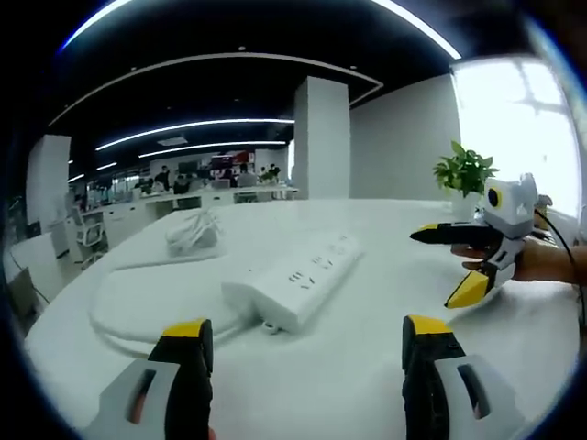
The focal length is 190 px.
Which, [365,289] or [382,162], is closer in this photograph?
[365,289]

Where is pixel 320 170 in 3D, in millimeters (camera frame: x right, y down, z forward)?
(260, -888, 2733)

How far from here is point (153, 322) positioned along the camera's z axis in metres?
0.128

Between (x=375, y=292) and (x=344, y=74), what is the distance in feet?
10.827

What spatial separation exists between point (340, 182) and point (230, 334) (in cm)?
294.0

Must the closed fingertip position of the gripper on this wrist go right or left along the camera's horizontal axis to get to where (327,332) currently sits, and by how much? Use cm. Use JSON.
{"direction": "right", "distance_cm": 2.3}

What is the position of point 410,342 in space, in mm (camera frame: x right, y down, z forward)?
(49, 50, 68)

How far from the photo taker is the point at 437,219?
58.3 centimetres

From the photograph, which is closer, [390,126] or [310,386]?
[310,386]

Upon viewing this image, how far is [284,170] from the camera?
5.029 m

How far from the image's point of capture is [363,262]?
27.1 cm

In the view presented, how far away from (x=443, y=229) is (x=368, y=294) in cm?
16.3

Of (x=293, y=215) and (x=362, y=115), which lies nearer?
(x=293, y=215)

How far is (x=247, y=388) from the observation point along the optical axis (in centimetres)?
8.7

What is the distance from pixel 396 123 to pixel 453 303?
319.8cm

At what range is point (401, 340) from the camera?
12.2cm

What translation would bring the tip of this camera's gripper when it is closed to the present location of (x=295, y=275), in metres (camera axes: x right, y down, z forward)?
(-0.004, -0.009, 0.057)

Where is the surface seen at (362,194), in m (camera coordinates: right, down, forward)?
(1.148, -0.708, 3.551)

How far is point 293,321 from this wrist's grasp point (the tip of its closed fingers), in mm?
26

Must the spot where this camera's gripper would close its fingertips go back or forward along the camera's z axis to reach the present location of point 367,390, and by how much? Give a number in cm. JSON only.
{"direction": "back", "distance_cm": 4.1}

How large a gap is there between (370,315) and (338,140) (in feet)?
9.708

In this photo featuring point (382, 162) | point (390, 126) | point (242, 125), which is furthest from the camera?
point (242, 125)

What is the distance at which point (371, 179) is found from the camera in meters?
3.262

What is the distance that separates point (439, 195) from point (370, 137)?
172.9 centimetres

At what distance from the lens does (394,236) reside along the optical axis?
0.390 m

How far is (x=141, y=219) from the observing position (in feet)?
5.993

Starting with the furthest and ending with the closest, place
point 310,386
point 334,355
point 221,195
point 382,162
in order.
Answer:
point 382,162, point 221,195, point 334,355, point 310,386
